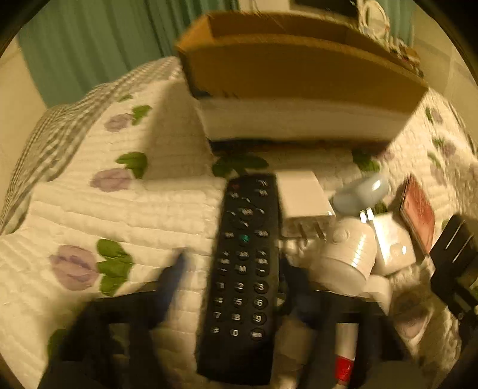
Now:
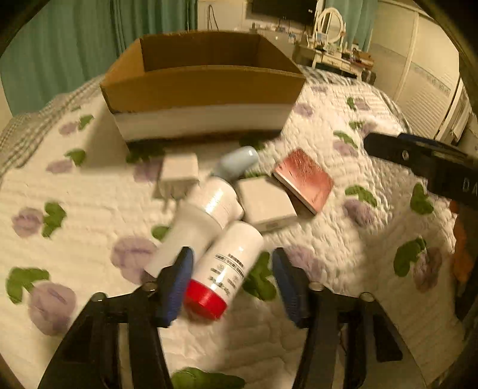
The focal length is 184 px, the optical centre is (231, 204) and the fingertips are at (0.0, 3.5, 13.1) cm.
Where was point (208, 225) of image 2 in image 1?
[357, 286]
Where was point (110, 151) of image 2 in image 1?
[185, 157]
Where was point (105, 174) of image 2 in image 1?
[183, 192]
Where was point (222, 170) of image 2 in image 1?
[358, 204]
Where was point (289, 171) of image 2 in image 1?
[413, 209]
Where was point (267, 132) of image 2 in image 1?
[376, 144]
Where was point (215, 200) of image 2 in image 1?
[362, 252]
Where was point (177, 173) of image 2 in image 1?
[307, 206]
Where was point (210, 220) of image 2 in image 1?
[360, 279]
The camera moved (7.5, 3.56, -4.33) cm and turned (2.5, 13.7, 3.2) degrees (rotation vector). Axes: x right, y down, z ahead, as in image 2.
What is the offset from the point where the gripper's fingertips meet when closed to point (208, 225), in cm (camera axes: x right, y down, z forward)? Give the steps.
Match in image 1: (357, 286)
Lens distortion: too large to triangulate
Estimated depth: about 13.9 cm
Right of the camera = (x - centre x) * depth / focal length = (208 - 231) * 13.9 / 184 = -1.7 cm
Down from the camera = (y - centre y) * depth / focal length = (225 - 204) * 13.9 / 184 = 1.6 cm
Offset = (right, down, depth) - fingertips = (-1.7, 1.6, 13.9) - (0.0, 3.5, 13.1) = (-1.7, -1.9, 0.8) cm
Between the fingers? maybe
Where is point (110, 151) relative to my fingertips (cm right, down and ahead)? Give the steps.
Match in image 1: (185, 157)
Lens distortion: too large to triangulate
Estimated depth: about 20.0 cm
Right of the camera: about -16.1 cm
Down from the camera: about -7.1 cm
Offset = (right, down, depth) - fingertips = (-16.1, -7.1, 20.0) - (0.0, 3.5, 13.1) = (-16.1, -10.6, 6.9) cm
Between the fingers? no
